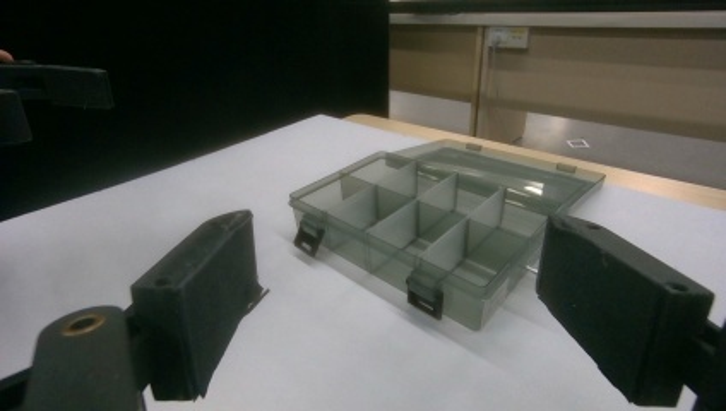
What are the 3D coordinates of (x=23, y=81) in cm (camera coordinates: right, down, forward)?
(-21.0, -7.7, 22.9)

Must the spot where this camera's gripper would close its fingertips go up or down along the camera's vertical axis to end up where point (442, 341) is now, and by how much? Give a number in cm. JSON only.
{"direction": "down", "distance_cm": 8.1}

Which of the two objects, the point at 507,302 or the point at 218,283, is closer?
the point at 218,283

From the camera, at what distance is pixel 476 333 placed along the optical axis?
0.242 m

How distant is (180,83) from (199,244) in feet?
2.275

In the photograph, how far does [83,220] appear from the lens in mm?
401

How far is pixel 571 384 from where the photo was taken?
0.683ft

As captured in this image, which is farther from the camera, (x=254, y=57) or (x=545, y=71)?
(x=545, y=71)

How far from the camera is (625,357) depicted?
71 mm

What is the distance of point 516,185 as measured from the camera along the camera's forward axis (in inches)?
15.79

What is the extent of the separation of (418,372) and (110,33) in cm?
64.6

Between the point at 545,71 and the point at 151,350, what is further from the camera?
the point at 545,71

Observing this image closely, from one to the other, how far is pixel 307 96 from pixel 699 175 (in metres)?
1.661

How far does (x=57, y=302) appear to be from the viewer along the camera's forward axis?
0.960ft

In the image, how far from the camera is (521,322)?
0.247 meters

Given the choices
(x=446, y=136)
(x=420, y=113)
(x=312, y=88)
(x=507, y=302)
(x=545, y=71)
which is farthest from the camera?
(x=420, y=113)

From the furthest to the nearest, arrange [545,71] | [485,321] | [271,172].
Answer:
[545,71]
[271,172]
[485,321]

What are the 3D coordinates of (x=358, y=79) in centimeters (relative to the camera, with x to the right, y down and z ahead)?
(-1.0, -35.8, 105.8)

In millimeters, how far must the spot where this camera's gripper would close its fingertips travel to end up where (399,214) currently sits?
192

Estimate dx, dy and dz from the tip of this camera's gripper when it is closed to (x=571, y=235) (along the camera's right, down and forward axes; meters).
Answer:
(0.039, 0.000, -0.027)

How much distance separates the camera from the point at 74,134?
56.6 centimetres

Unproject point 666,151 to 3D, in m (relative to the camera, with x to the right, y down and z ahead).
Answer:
(1.352, -0.239, 1.639)

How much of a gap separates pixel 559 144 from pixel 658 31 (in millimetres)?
1221

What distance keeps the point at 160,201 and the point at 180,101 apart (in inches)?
12.66

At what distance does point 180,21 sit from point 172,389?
2.351 feet

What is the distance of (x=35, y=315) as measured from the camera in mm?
282

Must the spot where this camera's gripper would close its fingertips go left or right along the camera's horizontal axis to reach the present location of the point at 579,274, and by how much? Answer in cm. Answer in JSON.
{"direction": "right", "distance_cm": 4.0}
